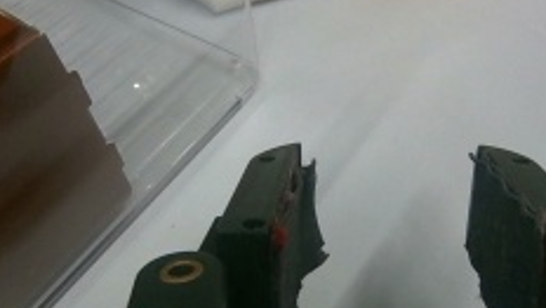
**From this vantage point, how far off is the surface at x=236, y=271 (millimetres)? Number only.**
74

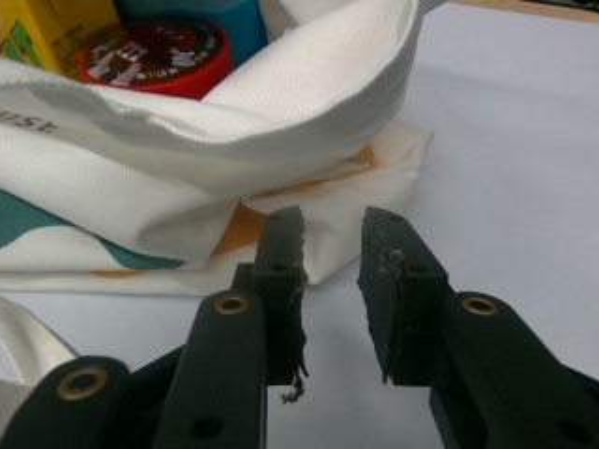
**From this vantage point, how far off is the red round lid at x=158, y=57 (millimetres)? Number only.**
163

